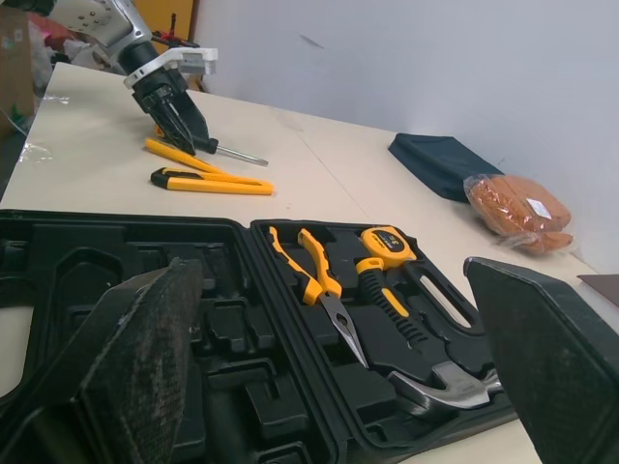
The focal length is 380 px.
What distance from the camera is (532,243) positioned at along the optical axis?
21.72 inches

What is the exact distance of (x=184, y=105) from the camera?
48.0 centimetres

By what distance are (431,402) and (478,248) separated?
13.40 inches

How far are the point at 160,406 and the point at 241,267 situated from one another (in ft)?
0.776

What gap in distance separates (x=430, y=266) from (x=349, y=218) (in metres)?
0.132

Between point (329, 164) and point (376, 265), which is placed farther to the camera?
point (329, 164)

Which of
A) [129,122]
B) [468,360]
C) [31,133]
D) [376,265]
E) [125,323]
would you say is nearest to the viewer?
[125,323]

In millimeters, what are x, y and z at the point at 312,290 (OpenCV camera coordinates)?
(1, 48, 299)

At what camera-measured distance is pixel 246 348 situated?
245 millimetres

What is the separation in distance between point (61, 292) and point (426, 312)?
27.4cm

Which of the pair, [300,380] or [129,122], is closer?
[300,380]

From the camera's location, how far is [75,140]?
1.391 feet

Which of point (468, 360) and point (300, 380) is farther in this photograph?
point (468, 360)

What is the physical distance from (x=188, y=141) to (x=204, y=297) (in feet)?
0.872

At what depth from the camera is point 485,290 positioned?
90mm

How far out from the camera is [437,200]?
0.648 meters

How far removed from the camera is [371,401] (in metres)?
0.232

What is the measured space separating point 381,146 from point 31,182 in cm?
63.4

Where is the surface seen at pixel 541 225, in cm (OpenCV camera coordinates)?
(33.5, -0.5, 55.2)

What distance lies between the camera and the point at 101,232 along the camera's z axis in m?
0.287

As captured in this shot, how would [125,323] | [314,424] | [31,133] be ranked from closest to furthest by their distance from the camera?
[125,323]
[314,424]
[31,133]

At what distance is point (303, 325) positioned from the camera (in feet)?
0.868

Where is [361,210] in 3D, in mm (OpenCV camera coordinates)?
(68, -26, 521)
